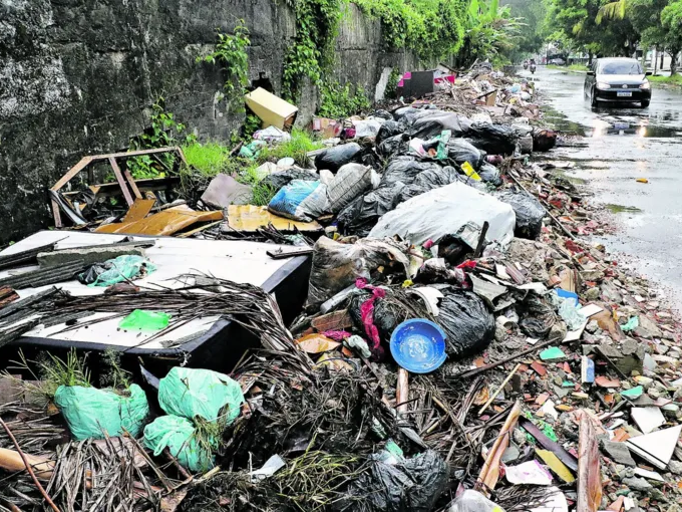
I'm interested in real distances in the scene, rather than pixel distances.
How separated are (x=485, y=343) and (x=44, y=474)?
8.01ft

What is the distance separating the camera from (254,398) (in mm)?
2508

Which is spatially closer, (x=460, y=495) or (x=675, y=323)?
(x=460, y=495)

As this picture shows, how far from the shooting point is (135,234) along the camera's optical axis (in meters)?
4.18

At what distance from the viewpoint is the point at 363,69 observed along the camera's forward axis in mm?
13645

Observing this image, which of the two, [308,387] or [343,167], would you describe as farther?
[343,167]

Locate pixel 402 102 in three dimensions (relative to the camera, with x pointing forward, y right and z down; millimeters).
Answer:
(13970, 1612, -4010)

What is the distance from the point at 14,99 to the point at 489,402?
14.0 feet

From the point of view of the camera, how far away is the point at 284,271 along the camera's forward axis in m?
3.35

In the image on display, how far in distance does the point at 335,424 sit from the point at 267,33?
789cm

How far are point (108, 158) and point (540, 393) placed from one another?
4.35 m

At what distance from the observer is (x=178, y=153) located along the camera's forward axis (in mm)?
6023

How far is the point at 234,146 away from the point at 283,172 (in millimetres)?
2215

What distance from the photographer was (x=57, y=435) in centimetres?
222

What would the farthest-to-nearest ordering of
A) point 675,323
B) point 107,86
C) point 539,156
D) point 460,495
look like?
point 539,156 → point 107,86 → point 675,323 → point 460,495

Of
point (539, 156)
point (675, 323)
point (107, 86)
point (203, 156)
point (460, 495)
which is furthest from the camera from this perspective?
point (539, 156)

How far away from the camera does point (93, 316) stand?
2.81 m

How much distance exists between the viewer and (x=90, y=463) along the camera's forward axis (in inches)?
78.8

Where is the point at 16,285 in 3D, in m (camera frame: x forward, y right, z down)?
(3.15, -1.96, 0.18)

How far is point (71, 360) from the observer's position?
94.1 inches

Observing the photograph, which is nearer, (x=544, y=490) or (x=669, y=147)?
(x=544, y=490)

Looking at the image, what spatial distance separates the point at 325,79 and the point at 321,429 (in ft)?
32.7

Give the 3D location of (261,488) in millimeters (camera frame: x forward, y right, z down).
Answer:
(1887, -285, 828)
